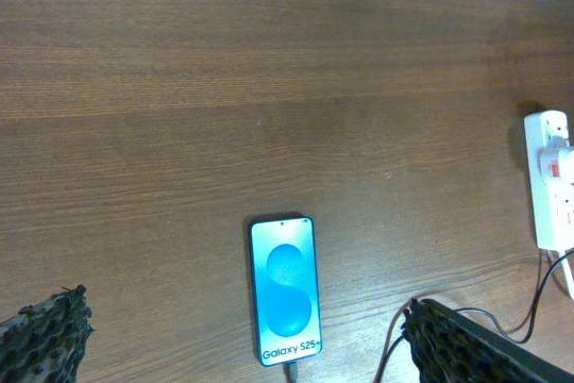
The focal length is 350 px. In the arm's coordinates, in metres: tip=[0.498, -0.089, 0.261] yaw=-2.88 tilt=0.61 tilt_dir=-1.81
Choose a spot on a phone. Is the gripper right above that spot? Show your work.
Phone: pixel (281, 238)
Where the gripper would land: (168, 242)
Error right in the picture ≈ 0.119 m
Error up in the picture ≈ 0.003 m
Picture right, in the arm's axes = (cos(yaw), sin(yaw)) = (cos(-2.88), sin(-2.88)) = (-0.966, -0.259)
Picture up, in the arm's axes = (-sin(yaw), cos(yaw)) = (0.259, -0.966)
Move = error right * picture right + error up * picture up = 0.119 * (-0.966, -0.259) + 0.003 * (0.259, -0.966) = (-0.114, -0.034) m
New position = tip + move = (0.498, -0.089) + (-0.114, -0.034) = (0.384, -0.123) m
Distance to move = sqrt((-0.114)^2 + (-0.034)^2) = 0.119 m
Lined up (within 0.02 m)? 0.119 >= 0.02, so no
